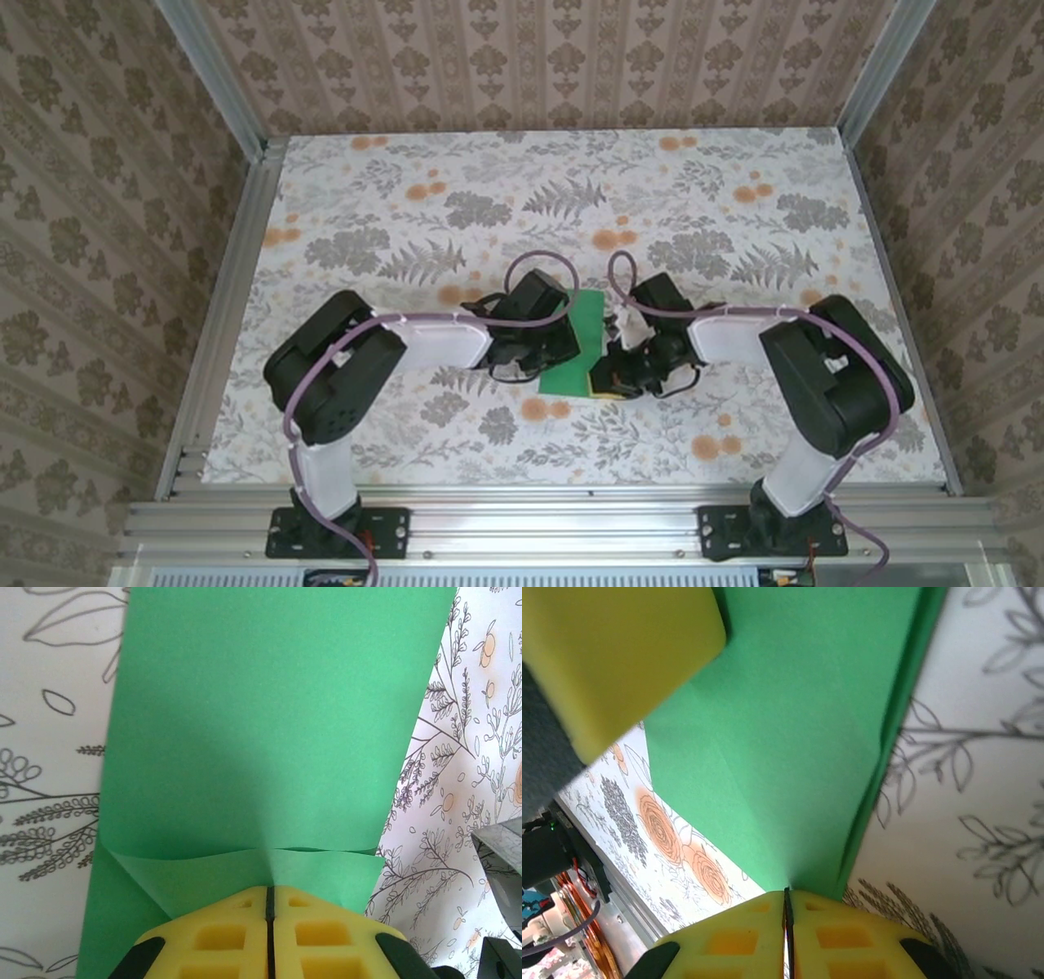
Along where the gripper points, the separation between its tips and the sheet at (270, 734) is 0.01 meters.
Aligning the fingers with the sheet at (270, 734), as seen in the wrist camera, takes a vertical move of 0.05 meters up.
